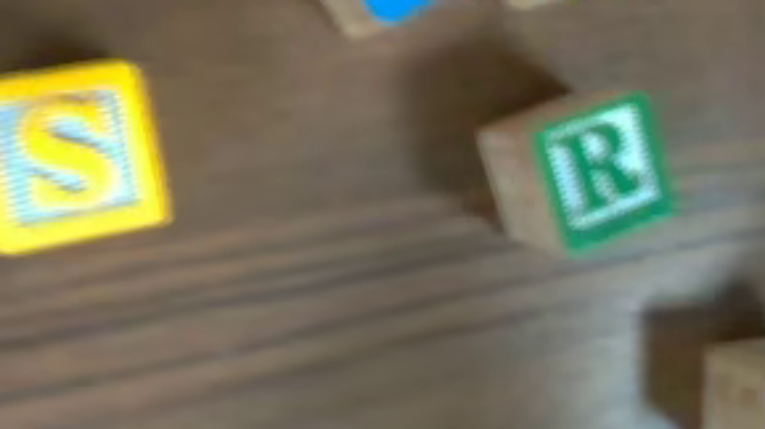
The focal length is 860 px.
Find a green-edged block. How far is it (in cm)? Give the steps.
Position in the image: (599, 146)
Opposite edges: (586, 111), (627, 232)
Size in pixels = √((627 − 586)² + (232 − 111)²) = 128 px
Actual size ≈ 2.9 cm
Distance = focal length × actual size / size in pixels = 860 × 2.9 / 128 = 19.5 cm
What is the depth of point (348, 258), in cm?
20.6
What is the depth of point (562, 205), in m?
0.19
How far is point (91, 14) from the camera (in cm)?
18.4
